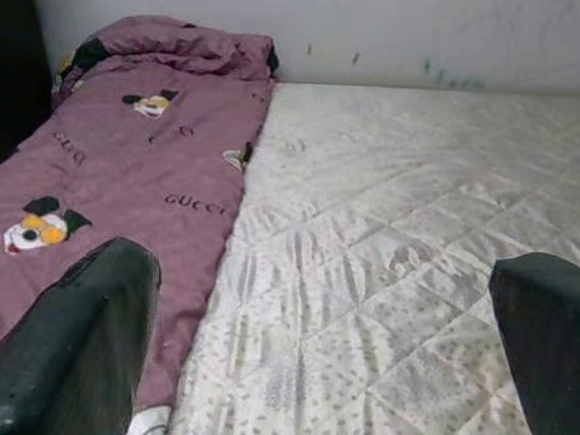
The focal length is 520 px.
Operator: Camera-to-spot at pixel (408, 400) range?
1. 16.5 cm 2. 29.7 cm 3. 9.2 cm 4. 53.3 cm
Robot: 4
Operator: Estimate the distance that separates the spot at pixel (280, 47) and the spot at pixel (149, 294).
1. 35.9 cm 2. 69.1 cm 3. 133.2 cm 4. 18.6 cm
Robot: 3
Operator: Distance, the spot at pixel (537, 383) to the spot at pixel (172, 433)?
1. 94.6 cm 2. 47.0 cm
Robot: 2
